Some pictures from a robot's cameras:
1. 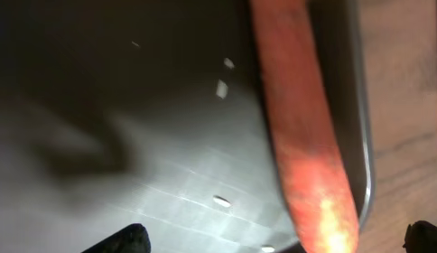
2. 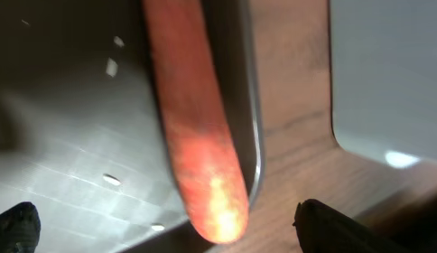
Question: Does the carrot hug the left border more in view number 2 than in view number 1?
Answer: yes

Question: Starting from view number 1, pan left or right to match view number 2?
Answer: right

